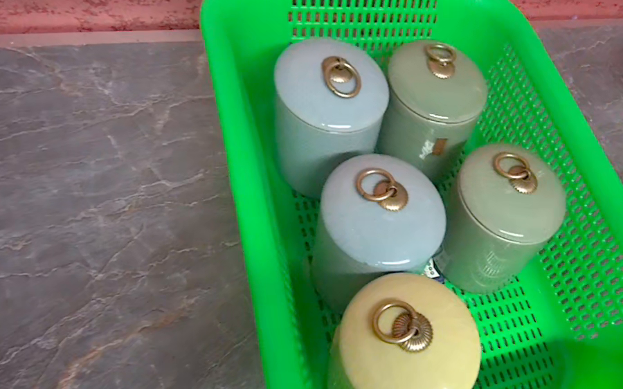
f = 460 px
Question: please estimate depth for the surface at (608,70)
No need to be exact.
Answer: 54 centimetres

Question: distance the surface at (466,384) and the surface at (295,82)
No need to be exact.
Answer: 21 centimetres

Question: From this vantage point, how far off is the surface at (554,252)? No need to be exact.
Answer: 35 centimetres

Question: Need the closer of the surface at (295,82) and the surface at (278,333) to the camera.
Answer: the surface at (278,333)

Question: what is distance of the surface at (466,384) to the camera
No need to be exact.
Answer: 22 centimetres

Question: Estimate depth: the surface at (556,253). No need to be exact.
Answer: 34 centimetres

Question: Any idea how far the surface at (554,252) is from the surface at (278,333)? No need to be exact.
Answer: 24 centimetres

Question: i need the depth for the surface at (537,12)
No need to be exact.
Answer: 60 centimetres

